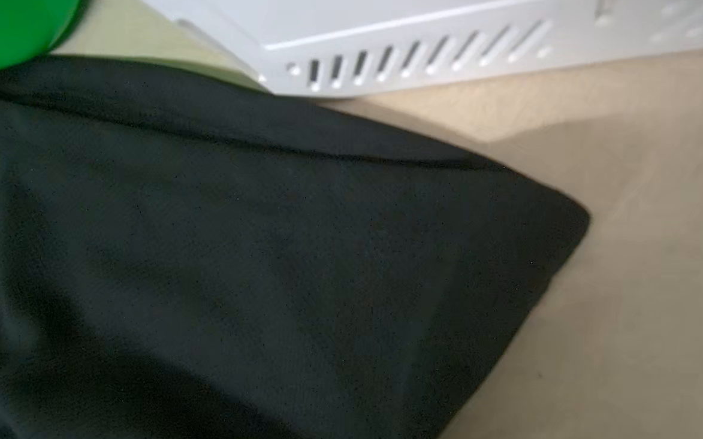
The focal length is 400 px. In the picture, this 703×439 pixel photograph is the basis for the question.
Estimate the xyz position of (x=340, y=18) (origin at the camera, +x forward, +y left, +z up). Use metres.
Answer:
(0.084, 0.001, 0.037)

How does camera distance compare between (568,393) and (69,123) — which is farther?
(69,123)

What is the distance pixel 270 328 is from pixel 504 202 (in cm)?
6.9

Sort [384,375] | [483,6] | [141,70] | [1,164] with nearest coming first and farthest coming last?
[483,6]
[384,375]
[141,70]
[1,164]

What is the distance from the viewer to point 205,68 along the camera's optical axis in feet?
0.461

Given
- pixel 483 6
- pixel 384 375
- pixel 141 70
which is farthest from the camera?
pixel 141 70

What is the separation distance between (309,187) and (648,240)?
0.084m

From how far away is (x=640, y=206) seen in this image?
81mm

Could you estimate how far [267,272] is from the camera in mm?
116

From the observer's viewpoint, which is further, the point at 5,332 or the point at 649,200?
the point at 5,332

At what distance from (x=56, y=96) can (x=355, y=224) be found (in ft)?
0.425

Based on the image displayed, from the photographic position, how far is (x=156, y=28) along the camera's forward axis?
153mm

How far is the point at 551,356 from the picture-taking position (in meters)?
0.086

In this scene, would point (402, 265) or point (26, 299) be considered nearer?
point (402, 265)

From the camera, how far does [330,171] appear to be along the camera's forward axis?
0.368 ft

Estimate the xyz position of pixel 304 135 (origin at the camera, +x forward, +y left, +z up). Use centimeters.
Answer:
(11.8, 1.2, 2.2)

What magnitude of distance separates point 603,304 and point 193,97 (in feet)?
0.421

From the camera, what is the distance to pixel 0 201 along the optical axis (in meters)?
0.167

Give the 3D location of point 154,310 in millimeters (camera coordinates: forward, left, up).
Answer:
(130, 58, -26)

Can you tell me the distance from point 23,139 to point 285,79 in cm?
11.9

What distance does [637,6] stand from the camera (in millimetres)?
70

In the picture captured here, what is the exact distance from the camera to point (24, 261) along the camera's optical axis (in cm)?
15.5
